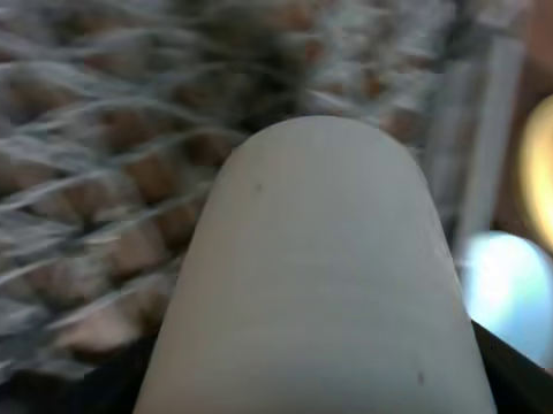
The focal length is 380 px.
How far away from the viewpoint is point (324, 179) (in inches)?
3.10

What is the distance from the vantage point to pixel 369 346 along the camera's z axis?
57 millimetres

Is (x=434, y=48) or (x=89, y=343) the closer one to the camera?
(x=89, y=343)

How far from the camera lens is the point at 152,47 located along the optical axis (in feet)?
0.870

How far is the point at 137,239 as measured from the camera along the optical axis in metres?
0.252

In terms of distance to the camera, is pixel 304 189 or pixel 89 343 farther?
pixel 89 343

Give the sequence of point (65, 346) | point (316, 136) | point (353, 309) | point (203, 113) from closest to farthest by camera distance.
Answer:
1. point (353, 309)
2. point (316, 136)
3. point (65, 346)
4. point (203, 113)

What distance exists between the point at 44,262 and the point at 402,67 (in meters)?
0.275

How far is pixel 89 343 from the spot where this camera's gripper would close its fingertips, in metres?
0.195

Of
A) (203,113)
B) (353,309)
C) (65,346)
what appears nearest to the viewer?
(353,309)

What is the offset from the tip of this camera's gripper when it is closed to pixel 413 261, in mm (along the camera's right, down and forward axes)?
(19, -23, -24)

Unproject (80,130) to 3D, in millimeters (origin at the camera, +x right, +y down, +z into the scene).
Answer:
(-123, -48, 246)

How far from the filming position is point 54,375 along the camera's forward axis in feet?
0.756

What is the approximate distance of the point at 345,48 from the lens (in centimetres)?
31.3

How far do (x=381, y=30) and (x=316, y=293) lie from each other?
0.310 meters

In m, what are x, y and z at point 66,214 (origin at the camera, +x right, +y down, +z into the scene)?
(-0.128, 0.005, 0.240)

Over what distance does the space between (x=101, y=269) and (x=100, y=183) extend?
2.15 inches

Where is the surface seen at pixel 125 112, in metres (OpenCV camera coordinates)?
(-0.100, -0.063, 0.256)

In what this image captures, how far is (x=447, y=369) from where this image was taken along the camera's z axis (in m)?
0.060

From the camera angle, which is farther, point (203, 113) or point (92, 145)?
point (203, 113)

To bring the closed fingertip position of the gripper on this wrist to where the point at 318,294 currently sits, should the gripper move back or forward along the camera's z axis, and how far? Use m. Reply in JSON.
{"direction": "back", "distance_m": 0.033}

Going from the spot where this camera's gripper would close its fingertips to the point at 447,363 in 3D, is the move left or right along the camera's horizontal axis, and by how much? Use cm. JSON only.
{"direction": "right", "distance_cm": 2.2}

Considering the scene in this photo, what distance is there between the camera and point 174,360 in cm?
6.4

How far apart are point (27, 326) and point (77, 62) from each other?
16.4 centimetres

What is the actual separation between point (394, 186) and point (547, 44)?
45.6cm

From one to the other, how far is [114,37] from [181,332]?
0.250 meters

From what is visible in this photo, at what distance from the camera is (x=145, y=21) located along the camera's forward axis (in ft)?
0.873
